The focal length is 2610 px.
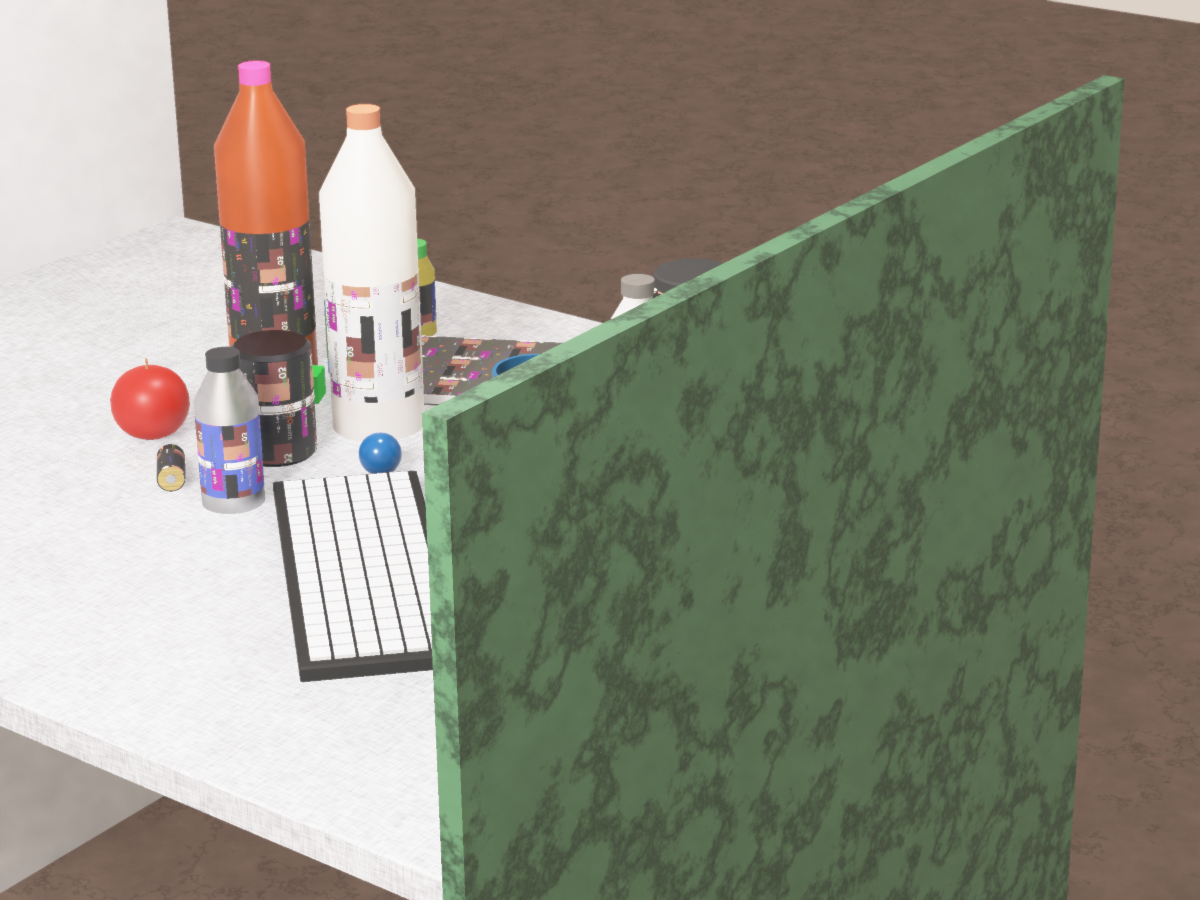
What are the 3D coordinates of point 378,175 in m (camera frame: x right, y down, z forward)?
(-0.201, -0.249, 2.366)

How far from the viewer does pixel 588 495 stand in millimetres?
1755

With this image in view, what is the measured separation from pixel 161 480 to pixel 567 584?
2.304ft

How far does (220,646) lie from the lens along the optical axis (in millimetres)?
2083

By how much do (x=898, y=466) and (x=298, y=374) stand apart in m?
0.585

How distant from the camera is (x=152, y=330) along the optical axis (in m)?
2.731

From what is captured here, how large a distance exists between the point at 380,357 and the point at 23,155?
660 millimetres

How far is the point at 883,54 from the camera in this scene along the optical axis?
6.510 metres

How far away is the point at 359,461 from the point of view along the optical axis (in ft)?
7.919

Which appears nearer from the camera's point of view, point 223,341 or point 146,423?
point 146,423

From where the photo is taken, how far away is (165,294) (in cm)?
283.1

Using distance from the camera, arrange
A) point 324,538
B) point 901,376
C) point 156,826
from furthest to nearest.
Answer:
point 156,826
point 324,538
point 901,376

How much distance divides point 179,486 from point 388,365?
0.741ft

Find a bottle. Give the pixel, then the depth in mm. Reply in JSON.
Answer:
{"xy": [228, 436], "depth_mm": 2282}

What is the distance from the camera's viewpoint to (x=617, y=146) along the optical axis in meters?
5.825

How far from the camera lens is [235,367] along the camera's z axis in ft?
7.467

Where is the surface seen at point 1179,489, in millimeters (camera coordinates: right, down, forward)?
(913, 62, 4110)

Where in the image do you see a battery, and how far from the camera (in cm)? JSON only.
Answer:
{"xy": [170, 467], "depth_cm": 234.7}

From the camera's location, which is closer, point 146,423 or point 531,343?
point 146,423
